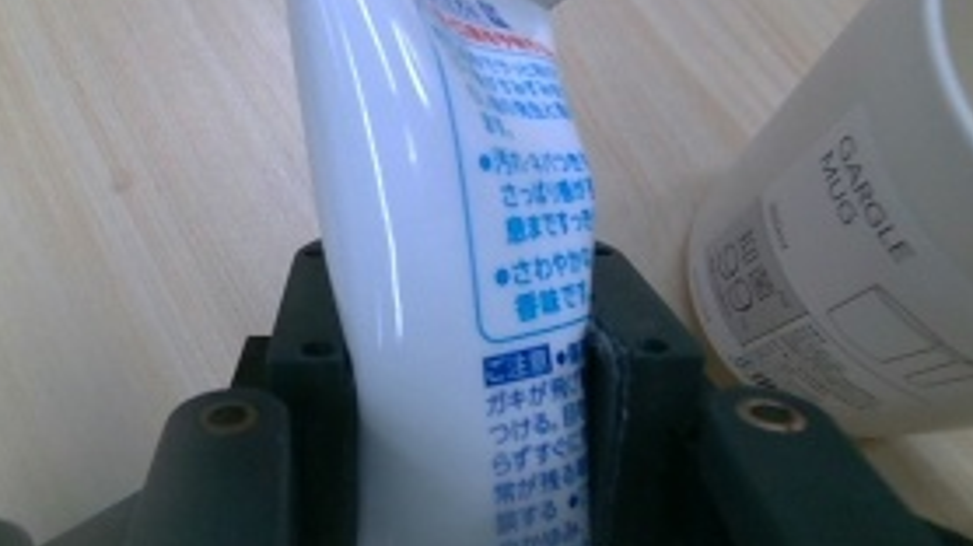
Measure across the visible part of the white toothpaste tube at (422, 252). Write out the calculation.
True size ≈ 3.1 cm
Edge pixels: (326, 261), (594, 237)
Size in pixels = √((594 - 326)² + (261 - 237)²) = 269 px
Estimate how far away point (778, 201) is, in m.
0.13
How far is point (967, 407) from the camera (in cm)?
11.7
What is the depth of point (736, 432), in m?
0.07
